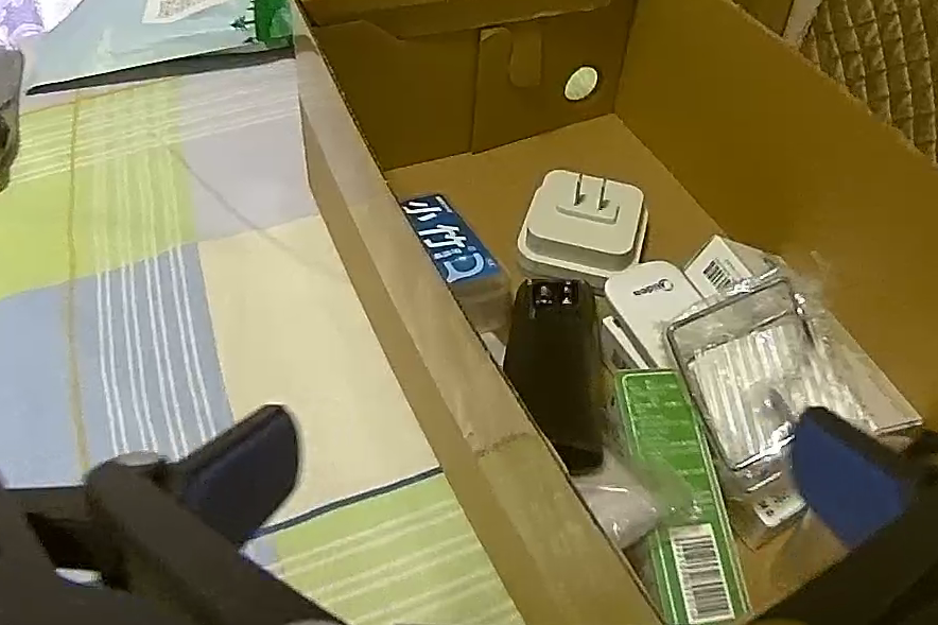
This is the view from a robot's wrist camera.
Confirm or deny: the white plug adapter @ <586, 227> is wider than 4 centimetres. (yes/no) Yes
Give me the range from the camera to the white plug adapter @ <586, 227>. ~404 millimetres
